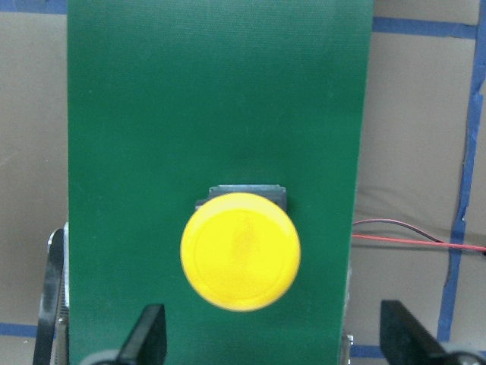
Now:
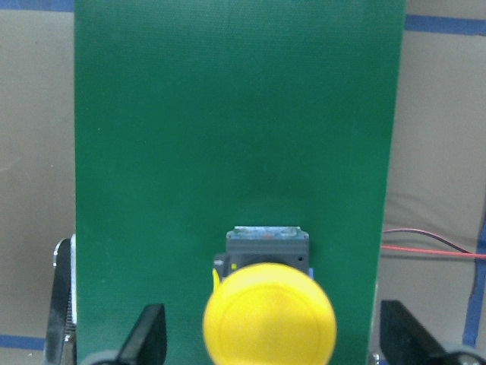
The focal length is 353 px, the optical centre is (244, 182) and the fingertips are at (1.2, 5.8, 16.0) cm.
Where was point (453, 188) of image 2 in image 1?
[427, 182]
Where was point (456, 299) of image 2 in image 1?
[431, 287]
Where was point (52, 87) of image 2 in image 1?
[47, 85]
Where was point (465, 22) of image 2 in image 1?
[438, 24]
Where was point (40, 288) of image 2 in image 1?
[34, 278]
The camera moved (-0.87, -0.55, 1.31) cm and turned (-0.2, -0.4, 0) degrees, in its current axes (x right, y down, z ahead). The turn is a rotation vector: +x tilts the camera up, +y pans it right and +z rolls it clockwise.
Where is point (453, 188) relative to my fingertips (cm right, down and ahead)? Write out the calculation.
Match in image 1: (427, 182)
Lens distortion: small
Corrected for the turn = (427, 182) rotated by (0.2, 0.4, 0) degrees = (430, 181)
Disparity in x = 430 - 453 = -23 px
Pixels from centre = 430 - 244 = 186 px
Depth = (focal length * move right - pixels from centre * move ahead) / disparity = (353 * (-0.87) - 186 * 1.31) / (-23) = (-307.11 - 243.66) / (-23) = -550.77 / (-23) = 23.9 cm
Right of the camera = (x - centre x) * depth / focal length = (453 - 244) * 23.9 / 353 = 14.2 cm
Down from the camera = (y - centre y) * depth / focal length = (188 - 182) * 23.9 / 353 = 0.4 cm
Offset = (right, down, depth) - fingertips = (14.2, 0.4, 23.9) - (1.2, 5.8, 16.0) = (13.0, -5.4, 7.9) cm
Between the fingers? no
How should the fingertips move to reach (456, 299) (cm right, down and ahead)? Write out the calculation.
Match in image 1: (431, 287)
Lens distortion: small
Corrected for the turn = (431, 287) rotated by (0.2, 0.4, 0) degrees = (434, 286)
Disparity in x = 434 - 456 = -22 px
Pixels from centre = 434 - 244 = 190 px
Depth = (focal length * move right - pixels from centre * move ahead) / disparity = (353 * (-0.87) - 190 * 1.31) / (-22) = (-307.11 - 248.9) / (-22) = -556.01 / (-22) = 25.3 cm
Right of the camera = (x - centre x) * depth / focal length = (456 - 244) * 25.3 / 353 = 15.2 cm
Down from the camera = (y - centre y) * depth / focal length = (299 - 182) * 25.3 / 353 = 8.4 cm
Offset = (right, down, depth) - fingertips = (15.2, 8.4, 25.3) - (1.2, 5.8, 16.0) = (14.0, 2.6, 9.3) cm
Between the fingers? no
